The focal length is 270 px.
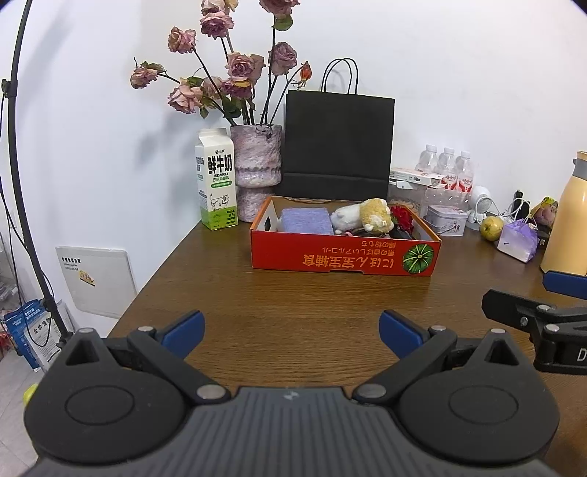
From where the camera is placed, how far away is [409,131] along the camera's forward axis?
682 millimetres

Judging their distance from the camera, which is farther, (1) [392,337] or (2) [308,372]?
(2) [308,372]

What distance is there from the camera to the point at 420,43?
22.24 inches

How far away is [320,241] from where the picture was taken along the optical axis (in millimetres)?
439

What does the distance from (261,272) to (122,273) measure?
727mm

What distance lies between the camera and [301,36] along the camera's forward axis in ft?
1.915

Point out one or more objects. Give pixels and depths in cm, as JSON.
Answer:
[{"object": "purple sponge", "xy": [307, 219], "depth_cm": 56.2}, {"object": "white panel", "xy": [97, 278], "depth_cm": 90.2}, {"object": "wooden worktop", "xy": [293, 293], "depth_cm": 41.1}, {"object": "red fabric flower", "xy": [401, 217], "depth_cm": 49.3}, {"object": "red cardboard box", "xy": [345, 252], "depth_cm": 44.6}, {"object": "purple pack", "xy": [518, 246], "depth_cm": 51.6}]

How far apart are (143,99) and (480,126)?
3.414 feet

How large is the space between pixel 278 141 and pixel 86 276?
3.106 feet

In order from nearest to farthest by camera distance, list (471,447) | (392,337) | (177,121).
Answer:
(471,447), (392,337), (177,121)

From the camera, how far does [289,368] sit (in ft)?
0.910

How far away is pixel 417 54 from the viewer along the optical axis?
0.582 m

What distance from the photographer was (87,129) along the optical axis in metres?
0.678

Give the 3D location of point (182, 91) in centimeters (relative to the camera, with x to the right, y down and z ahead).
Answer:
(-21.5, -29.9, 44.4)

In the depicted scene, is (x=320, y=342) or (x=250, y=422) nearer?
(x=250, y=422)

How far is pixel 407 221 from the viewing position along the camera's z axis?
1.623 ft

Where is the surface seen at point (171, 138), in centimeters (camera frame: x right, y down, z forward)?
(-35.5, -30.9, 70.7)

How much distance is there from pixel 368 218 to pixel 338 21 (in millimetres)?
569
